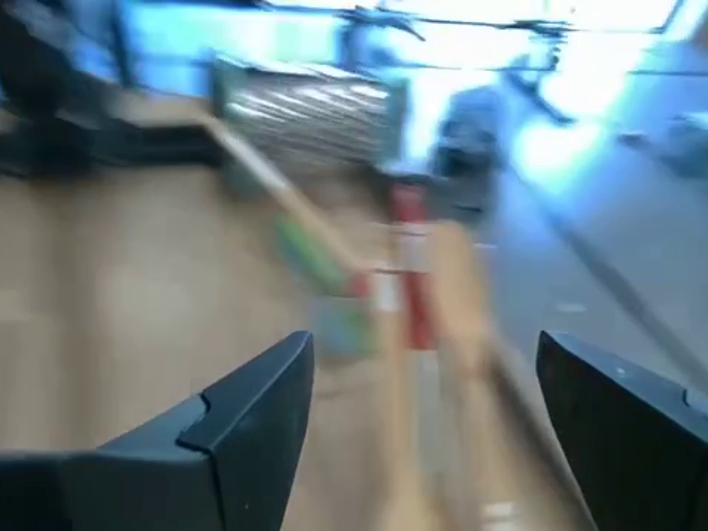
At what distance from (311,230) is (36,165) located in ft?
1.15

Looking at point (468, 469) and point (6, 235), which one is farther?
point (6, 235)

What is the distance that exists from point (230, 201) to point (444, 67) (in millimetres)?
3051

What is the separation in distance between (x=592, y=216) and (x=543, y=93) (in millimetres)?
1336

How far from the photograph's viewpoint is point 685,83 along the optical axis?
3.80 m

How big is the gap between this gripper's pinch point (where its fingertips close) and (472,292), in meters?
0.27

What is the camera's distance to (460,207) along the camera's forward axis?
1971 millimetres

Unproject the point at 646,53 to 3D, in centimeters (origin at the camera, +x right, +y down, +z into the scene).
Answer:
(268.6, -194.5, 416.9)

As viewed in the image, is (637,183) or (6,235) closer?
(6,235)

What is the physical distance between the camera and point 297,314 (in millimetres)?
481

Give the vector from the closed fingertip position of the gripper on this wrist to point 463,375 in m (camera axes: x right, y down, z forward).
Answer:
(0.062, 0.061, 0.235)

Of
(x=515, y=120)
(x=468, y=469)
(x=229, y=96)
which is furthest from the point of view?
(x=515, y=120)

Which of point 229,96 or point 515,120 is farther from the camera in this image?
point 515,120

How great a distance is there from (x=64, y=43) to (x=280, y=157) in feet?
0.80

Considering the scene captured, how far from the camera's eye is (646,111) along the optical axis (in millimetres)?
3258

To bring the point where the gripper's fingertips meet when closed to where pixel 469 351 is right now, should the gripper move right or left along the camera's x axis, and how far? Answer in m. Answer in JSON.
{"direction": "right", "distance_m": 0.068}

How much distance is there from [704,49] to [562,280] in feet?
12.98

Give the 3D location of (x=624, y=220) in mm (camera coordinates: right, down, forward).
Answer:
(1332, -222, 2251)

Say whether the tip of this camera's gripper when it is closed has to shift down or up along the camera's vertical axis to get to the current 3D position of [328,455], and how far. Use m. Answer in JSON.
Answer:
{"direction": "down", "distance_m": 0.132}

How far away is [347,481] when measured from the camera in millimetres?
368

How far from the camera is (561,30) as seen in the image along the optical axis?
9.744 ft

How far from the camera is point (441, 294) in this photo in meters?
0.36

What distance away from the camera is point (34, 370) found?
40.5cm

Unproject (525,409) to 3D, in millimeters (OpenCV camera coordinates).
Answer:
(155, 129, 418)

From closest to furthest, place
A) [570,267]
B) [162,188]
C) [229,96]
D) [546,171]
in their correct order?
[229,96] < [162,188] < [570,267] < [546,171]

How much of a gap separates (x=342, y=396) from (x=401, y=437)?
113 millimetres

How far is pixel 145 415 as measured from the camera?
38.9cm
